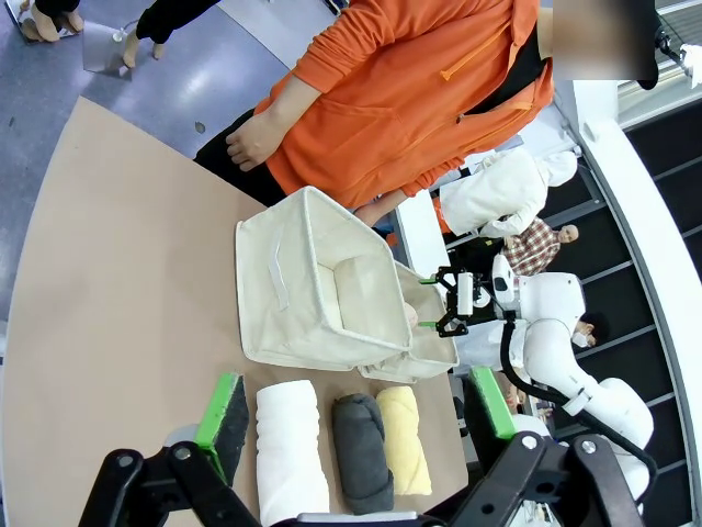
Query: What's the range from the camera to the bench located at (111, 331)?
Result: 354 mm.
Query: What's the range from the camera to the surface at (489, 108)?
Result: 662 mm.
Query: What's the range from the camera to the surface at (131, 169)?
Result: 443 mm.
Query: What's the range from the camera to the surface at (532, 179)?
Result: 1861 mm.
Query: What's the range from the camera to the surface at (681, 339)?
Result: 2728 mm.
